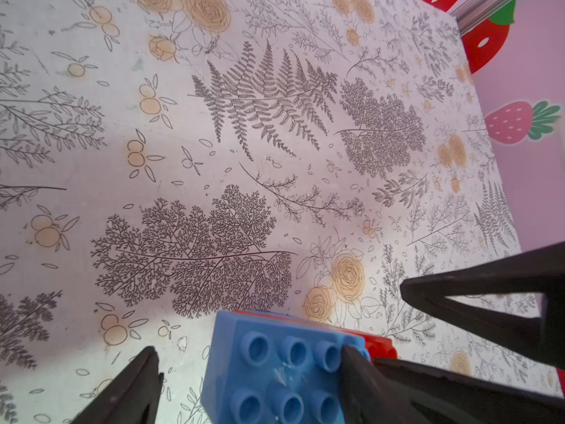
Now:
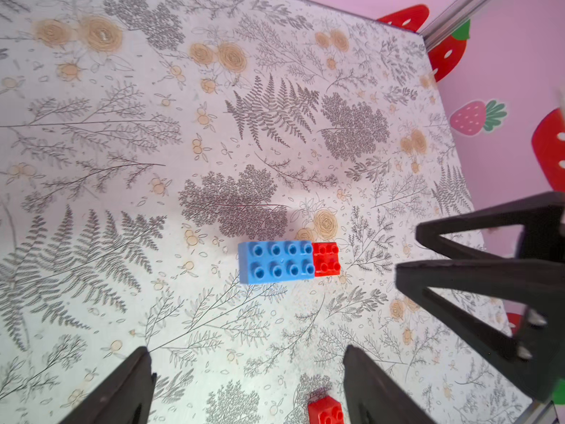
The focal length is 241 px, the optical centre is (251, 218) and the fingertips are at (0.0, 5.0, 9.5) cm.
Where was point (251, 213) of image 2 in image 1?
[232, 270]
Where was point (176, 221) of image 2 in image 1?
[82, 301]
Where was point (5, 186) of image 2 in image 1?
out of view
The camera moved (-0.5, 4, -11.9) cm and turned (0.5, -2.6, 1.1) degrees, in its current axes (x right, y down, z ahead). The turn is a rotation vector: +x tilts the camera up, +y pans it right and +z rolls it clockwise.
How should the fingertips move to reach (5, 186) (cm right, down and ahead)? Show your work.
Same point in image 1: out of view, so can't triangulate
Depth ≈ 20.1 cm
Right of the camera = (x − centre x) × depth / focal length = (5 − 251) × 20.1 / 241 = -20.5 cm
Down from the camera = (y − centre y) × depth / focal length = (186 − 218) × 20.1 / 241 = -2.7 cm
From the fingertips = (right, down, depth) − fingertips = (-20.5, -2.7, 20.1) − (0.0, 5.0, 9.5) = (-20.5, -7.7, 10.6) cm
Would closing now pinch that exact spot? no
